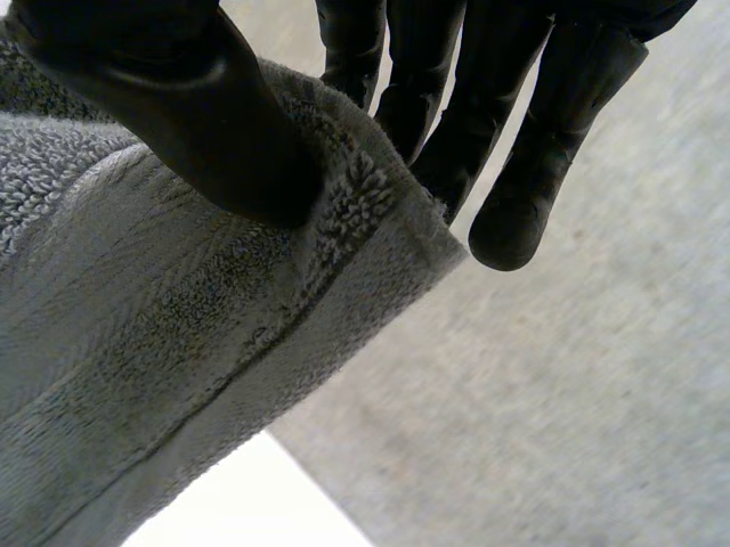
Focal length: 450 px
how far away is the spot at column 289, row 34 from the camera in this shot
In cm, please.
Approximately 78.9 centimetres.
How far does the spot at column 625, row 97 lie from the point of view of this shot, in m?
Approximately 0.655 metres.
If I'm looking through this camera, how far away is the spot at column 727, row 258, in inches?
Approximately 24.5 inches.
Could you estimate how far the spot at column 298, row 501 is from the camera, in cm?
Approximately 71.5 centimetres.
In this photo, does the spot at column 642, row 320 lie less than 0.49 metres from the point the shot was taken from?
No.
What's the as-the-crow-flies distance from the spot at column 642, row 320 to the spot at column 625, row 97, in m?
Approximately 0.329 metres.
